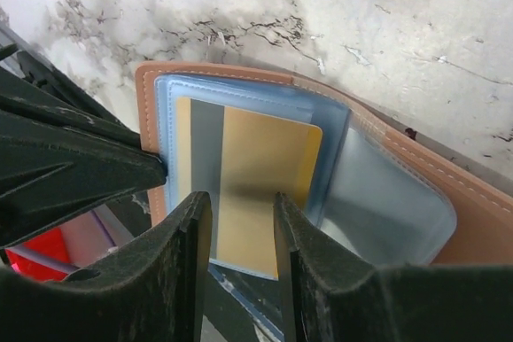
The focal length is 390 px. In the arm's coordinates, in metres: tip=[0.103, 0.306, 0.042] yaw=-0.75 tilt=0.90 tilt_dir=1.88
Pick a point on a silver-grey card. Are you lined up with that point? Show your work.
Silver-grey card: pixel (205, 145)
Going straight down, the gripper lands at: (249, 196)
Offset right in the picture ≈ -0.015 m
Offset up in the picture ≈ 0.020 m
Picture right, in the arm's axes = (cos(yaw), sin(yaw)) = (cos(-0.75), sin(-0.75)) = (0.732, -0.682)
Picture up, in the arm's axes = (-sin(yaw), cos(yaw)) = (0.682, 0.732)
Move = offset right × picture right + offset up × picture up = -0.015 × (0.732, -0.682) + 0.020 × (0.682, 0.732) = (0.003, 0.025) m
Goal = tip + move = (0.103, 0.306) + (0.003, 0.025) = (0.106, 0.331) m
Length of the move = √(0.003² + 0.025²) = 0.025 m
Lined up (within 0.02 m)? 0.025 ≥ 0.02, so no
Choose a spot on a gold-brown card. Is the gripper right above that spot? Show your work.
Gold-brown card: pixel (267, 167)
Going straight down, the gripper lands at: (249, 196)
Offset right in the picture ≈ 0.006 m
Offset up in the picture ≈ 0.014 m
Picture right, in the arm's axes = (cos(yaw), sin(yaw)) = (cos(-0.75), sin(-0.75)) = (0.732, -0.682)
Picture up, in the arm's axes = (-sin(yaw), cos(yaw)) = (0.682, 0.732)
Move = offset right × picture right + offset up × picture up = 0.006 × (0.732, -0.682) + 0.014 × (0.682, 0.732) = (0.014, 0.006) m
Goal = tip + move = (0.103, 0.306) + (0.014, 0.006) = (0.117, 0.312) m
Length of the move = √(0.014² + 0.006²) = 0.015 m
Lined up (within 0.02 m)? 0.015 < 0.02, so yes
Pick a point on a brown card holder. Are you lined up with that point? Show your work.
Brown card holder: pixel (497, 221)
Going straight down, the gripper lands at: (249, 196)
Offset right in the picture ≈ 0.077 m
Offset up in the picture ≈ 0.018 m (measured in the arm's xy plane; from this camera angle, the point appears below the landing spot)
Picture right, in the arm's axes = (cos(yaw), sin(yaw)) = (cos(-0.75), sin(-0.75)) = (0.732, -0.682)
Picture up, in the arm's axes = (-sin(yaw), cos(yaw)) = (0.682, 0.732)
Move = offset right × picture right + offset up × picture up = 0.077 × (0.732, -0.682) + 0.018 × (0.682, 0.732) = (0.069, -0.039) m
Goal = tip + move = (0.103, 0.306) + (0.069, -0.039) = (0.172, 0.267) m
Length of the move = √(0.069² + (-0.039)²) = 0.079 m
Lined up (within 0.02 m)? 0.079 ≥ 0.02, so no
